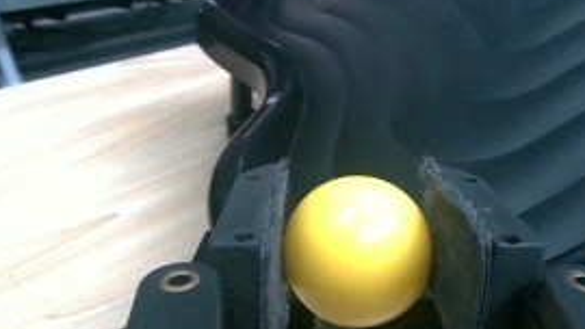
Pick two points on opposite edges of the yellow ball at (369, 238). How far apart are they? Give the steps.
Physical size: about 2.7 cm
Endpoints: (304, 304), (409, 200)
Size in the image = sqrt((409 - 304)^2 + (304 - 200)^2) = 148 px
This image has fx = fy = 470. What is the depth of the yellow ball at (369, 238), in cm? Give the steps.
Depth = focal length * physical size / size in the image = 470 * 2.7 / 148 = 8.6 cm
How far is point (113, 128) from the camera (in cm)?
35.1
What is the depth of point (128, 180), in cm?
30.8
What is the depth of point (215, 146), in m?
0.345
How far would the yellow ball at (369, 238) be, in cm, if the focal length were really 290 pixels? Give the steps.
Depth = focal length * physical size / size in the image = 290 * 2.7 / 148 = 5.3 cm
